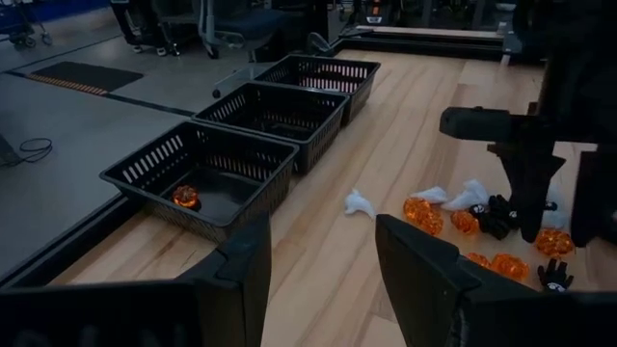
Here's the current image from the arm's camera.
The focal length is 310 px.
closer: the surface at (x=104, y=72) or the surface at (x=355, y=186)	surface at (x=355, y=186)
the surface at (x=405, y=205) observed depth (cm)	28
distance camera to the surface at (x=170, y=47) (cm)	360
Distance (the surface at (x=170, y=47), the surface at (x=47, y=129)) (cm)	175
the surface at (x=47, y=129) z-depth (cm)	233
which farther the surface at (x=162, y=22) vs the surface at (x=265, y=45)	surface at (x=162, y=22)
